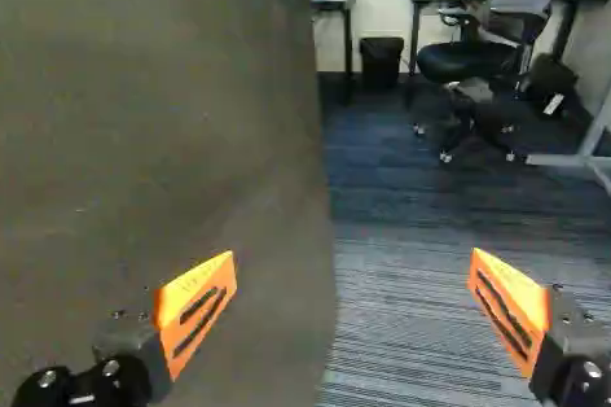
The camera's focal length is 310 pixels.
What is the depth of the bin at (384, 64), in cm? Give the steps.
Actual size ≈ 31.8 cm
Edge pixels: (361, 64), (399, 64)
Apparent size = 399 − 361 = 38 px
Distance from the camera = focal length × actual size ÷ apparent size = 310 × 31.8 ÷ 38 = 259.4 cm
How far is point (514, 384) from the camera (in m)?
0.861
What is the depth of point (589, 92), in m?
2.076
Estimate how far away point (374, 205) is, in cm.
150.3
